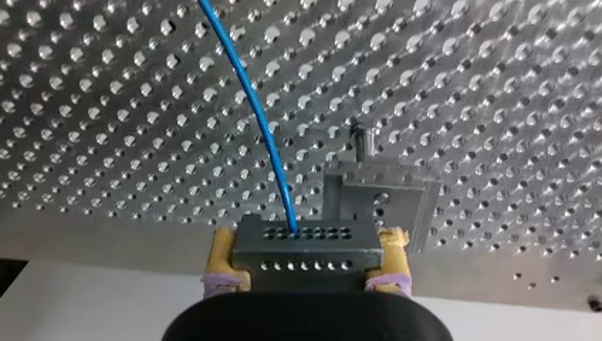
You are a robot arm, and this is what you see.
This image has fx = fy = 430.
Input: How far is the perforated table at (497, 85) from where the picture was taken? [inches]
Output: 9.7 inches
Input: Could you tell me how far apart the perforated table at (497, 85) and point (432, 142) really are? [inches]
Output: 2.0 inches
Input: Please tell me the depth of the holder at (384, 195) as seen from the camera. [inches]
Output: 6.3 inches
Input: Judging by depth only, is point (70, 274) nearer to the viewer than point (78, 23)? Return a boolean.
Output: false
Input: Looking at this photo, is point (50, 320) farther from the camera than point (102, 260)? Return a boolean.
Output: true
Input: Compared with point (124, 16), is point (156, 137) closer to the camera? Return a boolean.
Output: false
